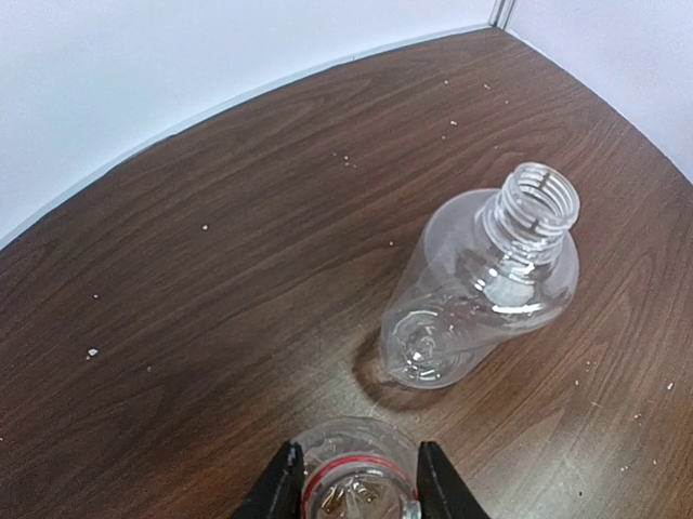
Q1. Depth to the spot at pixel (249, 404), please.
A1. 0.225 m.

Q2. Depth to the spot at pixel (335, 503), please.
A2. 0.086 m.

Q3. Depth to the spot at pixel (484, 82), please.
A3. 0.425 m.

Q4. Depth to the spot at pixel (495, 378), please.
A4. 0.246 m.

